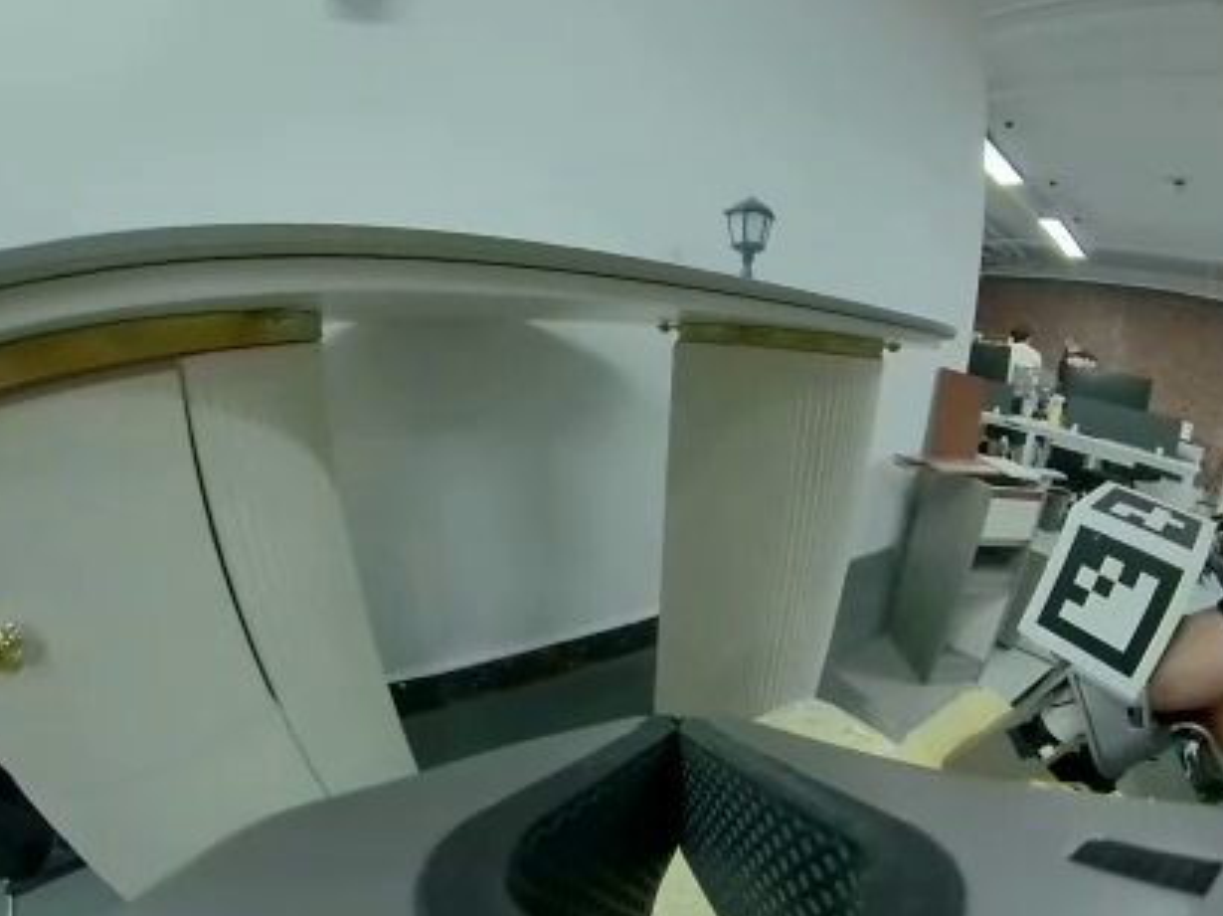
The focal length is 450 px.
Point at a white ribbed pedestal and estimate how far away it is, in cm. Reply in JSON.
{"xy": [768, 455], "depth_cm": 50.3}
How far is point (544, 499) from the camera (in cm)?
81.1
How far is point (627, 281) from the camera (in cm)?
25.7
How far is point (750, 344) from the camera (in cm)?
47.1
